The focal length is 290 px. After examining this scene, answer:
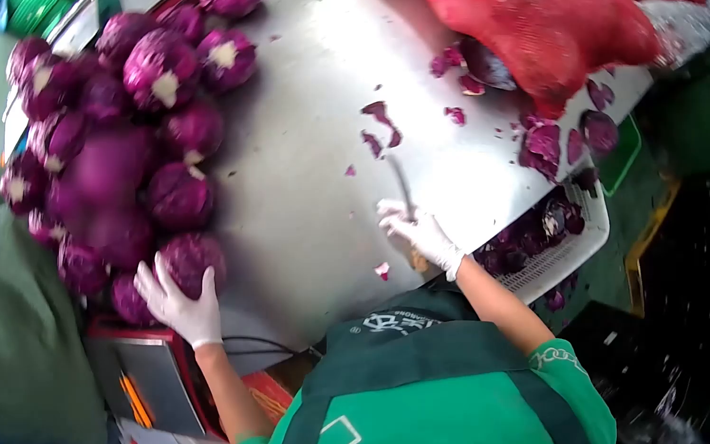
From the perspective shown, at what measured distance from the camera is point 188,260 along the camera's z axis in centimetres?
37.0

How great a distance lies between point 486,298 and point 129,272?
54.4 cm

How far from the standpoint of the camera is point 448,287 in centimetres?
50.1

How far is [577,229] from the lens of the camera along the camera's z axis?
32.99 inches

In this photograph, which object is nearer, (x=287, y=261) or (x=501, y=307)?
(x=501, y=307)

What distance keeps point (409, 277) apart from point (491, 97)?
38.0 centimetres

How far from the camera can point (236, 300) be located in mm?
508

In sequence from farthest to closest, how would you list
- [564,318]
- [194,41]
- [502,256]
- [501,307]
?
1. [564,318]
2. [502,256]
3. [194,41]
4. [501,307]

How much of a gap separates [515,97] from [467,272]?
0.37 metres

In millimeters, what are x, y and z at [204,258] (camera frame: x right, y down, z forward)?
(-220, 57, 389)

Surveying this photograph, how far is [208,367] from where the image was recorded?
327 mm

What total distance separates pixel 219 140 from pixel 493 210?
50.8 cm

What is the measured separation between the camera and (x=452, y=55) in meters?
0.49

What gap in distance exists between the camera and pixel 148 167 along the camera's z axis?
396 mm

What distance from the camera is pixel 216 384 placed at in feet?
1.06

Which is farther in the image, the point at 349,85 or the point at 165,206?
the point at 349,85

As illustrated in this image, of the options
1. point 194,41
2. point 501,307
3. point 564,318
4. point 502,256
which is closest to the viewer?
point 501,307

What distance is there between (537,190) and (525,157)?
77 millimetres

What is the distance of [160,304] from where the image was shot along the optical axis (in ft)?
1.07

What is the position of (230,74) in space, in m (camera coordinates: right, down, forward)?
(-0.199, -0.239, 0.399)

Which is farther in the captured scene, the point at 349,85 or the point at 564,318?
the point at 564,318

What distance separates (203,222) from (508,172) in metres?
0.56

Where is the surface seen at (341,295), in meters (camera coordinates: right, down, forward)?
(-0.022, 0.127, 0.496)
